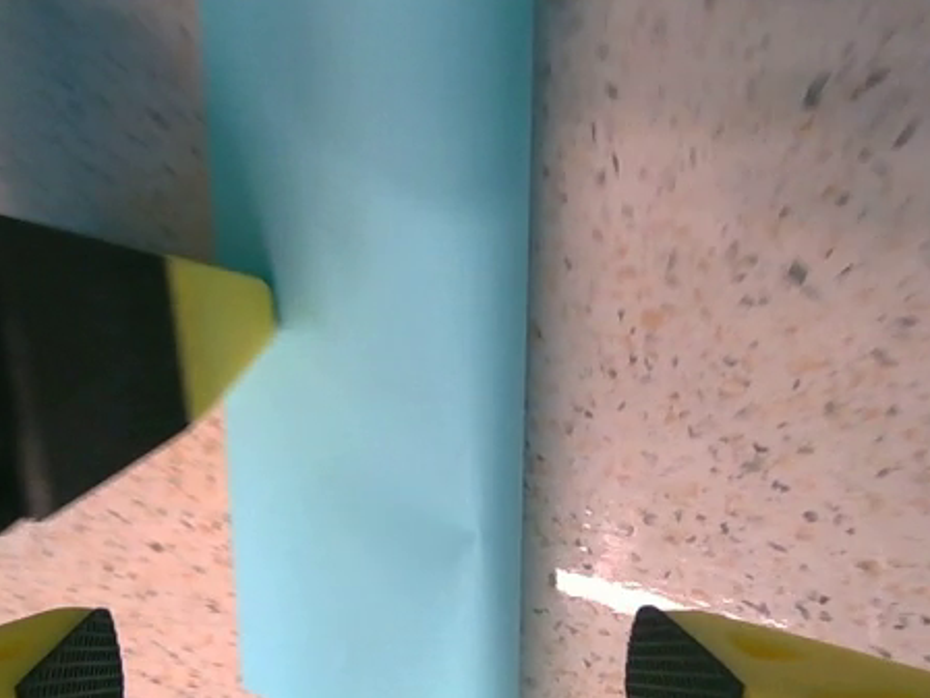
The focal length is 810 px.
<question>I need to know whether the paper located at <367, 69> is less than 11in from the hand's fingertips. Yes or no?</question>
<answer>yes</answer>
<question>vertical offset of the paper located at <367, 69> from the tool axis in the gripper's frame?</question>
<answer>1.9in up</answer>
